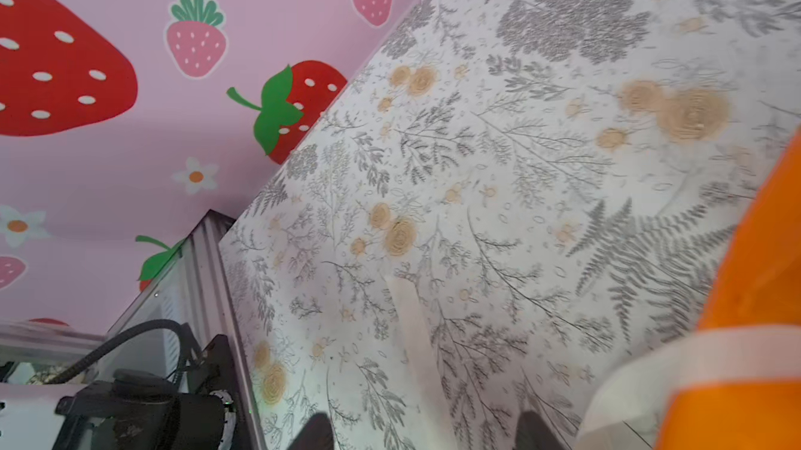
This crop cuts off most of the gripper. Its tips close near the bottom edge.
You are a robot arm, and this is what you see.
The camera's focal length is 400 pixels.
Prompt: What's the along-axis gap between the gripper tips and the floral table cover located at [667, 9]?
Response: Roughly 309mm

Prompt: How far sideways must you move the gripper to be aligned with the floral table cover?
Response: Right: 210mm

Prompt: in gripper-cam coordinates, is the floral table cover an up move or a down move?
Response: Up

